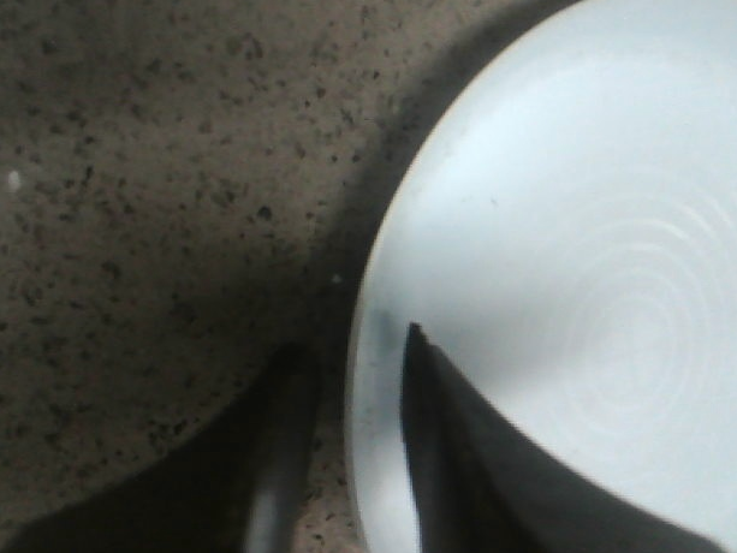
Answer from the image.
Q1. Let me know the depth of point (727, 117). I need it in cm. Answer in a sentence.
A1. From where the picture was taken, point (727, 117) is about 15.9 cm away.

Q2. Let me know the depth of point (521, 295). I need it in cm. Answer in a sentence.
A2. From where the picture was taken, point (521, 295) is about 14.6 cm away.

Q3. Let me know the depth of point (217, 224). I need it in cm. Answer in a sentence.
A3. From where the picture was taken, point (217, 224) is about 12.0 cm away.

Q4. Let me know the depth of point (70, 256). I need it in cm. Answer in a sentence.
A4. From where the picture was taken, point (70, 256) is about 11.1 cm away.

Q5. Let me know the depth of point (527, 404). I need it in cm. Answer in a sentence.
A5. From where the picture was taken, point (527, 404) is about 15.1 cm away.

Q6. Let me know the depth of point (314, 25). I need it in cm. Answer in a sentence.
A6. From where the picture was taken, point (314, 25) is about 12.3 cm away.

